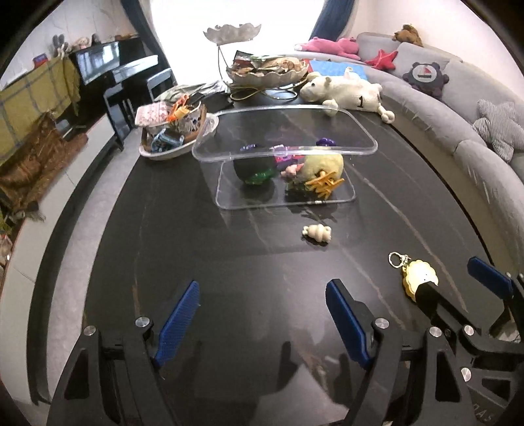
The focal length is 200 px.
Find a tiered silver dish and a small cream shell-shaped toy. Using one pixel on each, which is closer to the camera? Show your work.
Tiered silver dish: pixel (265, 72), depth ≈ 47.2 cm
Small cream shell-shaped toy: pixel (317, 233), depth ≈ 23.6 cm
Depths: 23.6 < 47.2
Answer: small cream shell-shaped toy
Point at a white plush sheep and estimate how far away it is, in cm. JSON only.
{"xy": [347, 91], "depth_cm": 45.7}
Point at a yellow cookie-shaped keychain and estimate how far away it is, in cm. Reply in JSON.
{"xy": [416, 278], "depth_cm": 18.9}
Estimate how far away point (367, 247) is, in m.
0.23
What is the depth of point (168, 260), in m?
0.25
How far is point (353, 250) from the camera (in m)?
0.23
